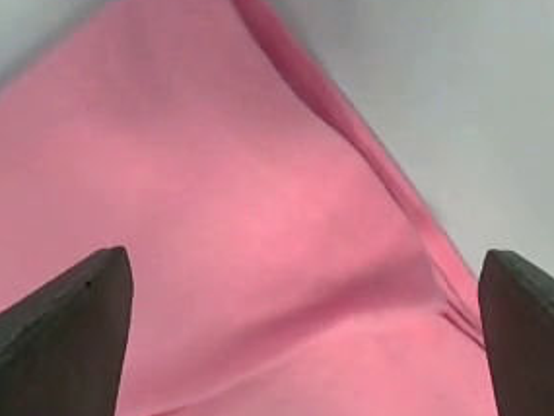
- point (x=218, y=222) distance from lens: 20.9 cm
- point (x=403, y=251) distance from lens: 21.2 cm
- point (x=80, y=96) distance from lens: 19.2 cm
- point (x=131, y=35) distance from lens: 18.2 cm
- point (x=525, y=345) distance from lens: 11.0 cm
